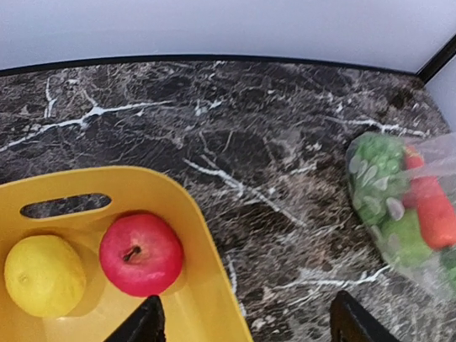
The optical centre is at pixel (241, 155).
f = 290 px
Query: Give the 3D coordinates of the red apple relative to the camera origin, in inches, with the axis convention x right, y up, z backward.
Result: -3.2, -3.1, -8.5
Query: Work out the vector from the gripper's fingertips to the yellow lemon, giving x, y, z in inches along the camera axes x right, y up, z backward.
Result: -6.1, -1.4, -3.2
